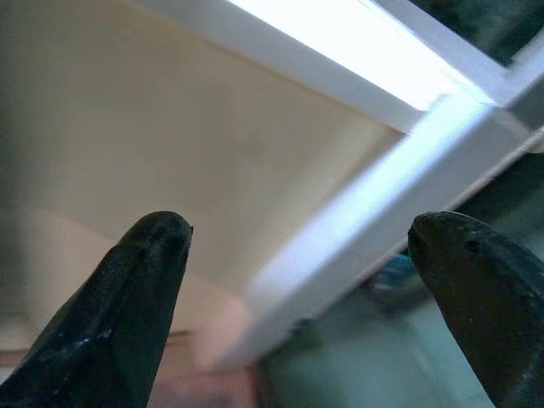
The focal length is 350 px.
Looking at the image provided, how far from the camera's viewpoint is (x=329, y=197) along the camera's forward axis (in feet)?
1.629

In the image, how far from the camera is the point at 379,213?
436 millimetres

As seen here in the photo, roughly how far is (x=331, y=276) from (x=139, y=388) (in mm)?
494

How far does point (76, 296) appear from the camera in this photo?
62mm

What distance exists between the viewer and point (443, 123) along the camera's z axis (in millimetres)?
378

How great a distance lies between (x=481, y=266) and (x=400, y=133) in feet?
1.221

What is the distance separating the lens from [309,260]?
20.90 inches

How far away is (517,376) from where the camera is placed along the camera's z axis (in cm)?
6.3

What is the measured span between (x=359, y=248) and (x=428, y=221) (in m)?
0.408

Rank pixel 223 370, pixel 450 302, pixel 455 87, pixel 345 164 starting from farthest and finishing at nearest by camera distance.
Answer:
pixel 223 370
pixel 345 164
pixel 455 87
pixel 450 302

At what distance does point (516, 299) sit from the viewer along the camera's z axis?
6.3 centimetres

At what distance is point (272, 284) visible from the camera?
60.4 centimetres

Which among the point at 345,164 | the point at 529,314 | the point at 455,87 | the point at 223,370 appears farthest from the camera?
the point at 223,370

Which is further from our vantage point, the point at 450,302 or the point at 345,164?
the point at 345,164

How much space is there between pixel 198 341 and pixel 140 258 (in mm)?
820

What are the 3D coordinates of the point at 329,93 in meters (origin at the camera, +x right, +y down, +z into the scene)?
(0.058, -0.107, 0.353)

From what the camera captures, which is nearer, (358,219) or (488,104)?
(488,104)

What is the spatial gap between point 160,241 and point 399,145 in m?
0.388

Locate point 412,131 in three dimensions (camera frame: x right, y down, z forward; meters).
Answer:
(0.166, -0.078, 0.406)

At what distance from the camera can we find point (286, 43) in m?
0.296

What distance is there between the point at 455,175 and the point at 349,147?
126mm

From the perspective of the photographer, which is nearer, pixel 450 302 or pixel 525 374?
pixel 525 374

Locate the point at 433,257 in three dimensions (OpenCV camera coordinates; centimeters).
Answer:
(4.2, 1.6, 8.8)
